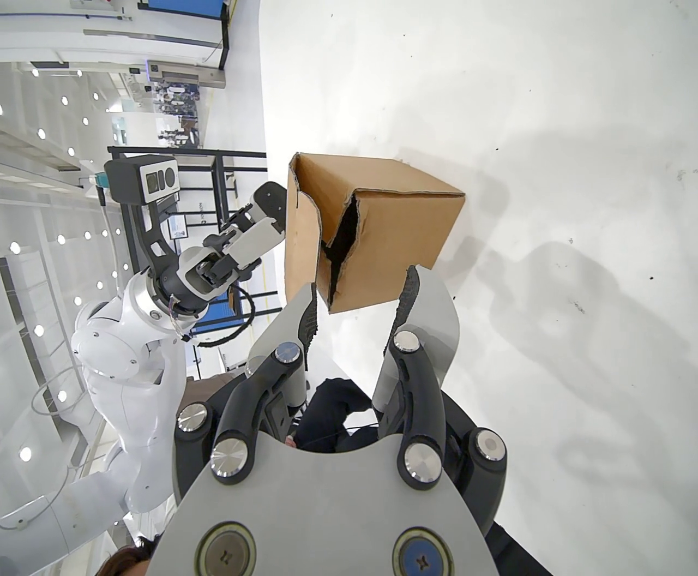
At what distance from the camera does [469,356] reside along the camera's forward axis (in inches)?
6.85

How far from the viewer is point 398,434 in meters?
0.064

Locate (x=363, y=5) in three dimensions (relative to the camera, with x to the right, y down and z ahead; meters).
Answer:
(0.028, -0.248, 0.210)

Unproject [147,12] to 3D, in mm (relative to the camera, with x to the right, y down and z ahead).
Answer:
(-1928, -2881, 2429)

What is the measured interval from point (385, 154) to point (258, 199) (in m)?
0.140

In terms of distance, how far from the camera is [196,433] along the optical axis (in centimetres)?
6.9

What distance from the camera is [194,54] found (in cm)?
283.6

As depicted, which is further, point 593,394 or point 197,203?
point 197,203

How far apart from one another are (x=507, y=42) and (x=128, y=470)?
2.029 feet

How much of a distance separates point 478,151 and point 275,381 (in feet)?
0.539

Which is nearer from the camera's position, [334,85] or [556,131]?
[556,131]

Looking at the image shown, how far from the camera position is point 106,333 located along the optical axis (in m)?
0.257

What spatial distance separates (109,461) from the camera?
0.390m

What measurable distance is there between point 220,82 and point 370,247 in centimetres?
406.8

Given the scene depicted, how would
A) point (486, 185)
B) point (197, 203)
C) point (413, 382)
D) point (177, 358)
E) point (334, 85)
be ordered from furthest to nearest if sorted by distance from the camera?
point (197, 203), point (177, 358), point (334, 85), point (486, 185), point (413, 382)

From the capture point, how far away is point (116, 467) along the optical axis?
379mm

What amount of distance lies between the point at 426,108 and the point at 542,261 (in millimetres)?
129

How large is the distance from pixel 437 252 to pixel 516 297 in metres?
0.058

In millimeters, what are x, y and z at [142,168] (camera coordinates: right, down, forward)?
(-156, -96, 208)

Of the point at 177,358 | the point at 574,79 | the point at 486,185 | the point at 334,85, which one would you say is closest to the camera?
the point at 574,79

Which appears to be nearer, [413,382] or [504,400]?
[413,382]

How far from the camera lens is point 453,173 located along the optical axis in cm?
16.4

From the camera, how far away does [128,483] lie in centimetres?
37.5
